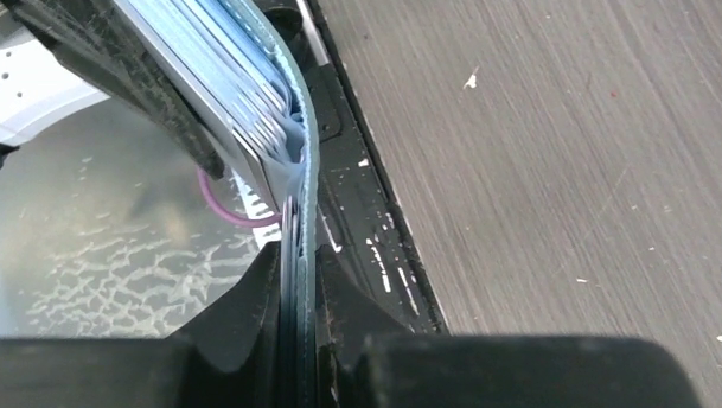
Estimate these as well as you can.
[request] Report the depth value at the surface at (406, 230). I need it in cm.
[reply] 46.4 cm.
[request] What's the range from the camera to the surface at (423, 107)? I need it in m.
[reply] 0.468 m.
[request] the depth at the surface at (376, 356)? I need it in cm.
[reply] 3.9 cm.
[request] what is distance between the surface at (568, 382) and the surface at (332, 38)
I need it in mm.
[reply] 486 mm.
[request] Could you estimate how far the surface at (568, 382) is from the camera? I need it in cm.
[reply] 3.4 cm.
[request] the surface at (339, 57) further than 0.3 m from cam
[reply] Yep.
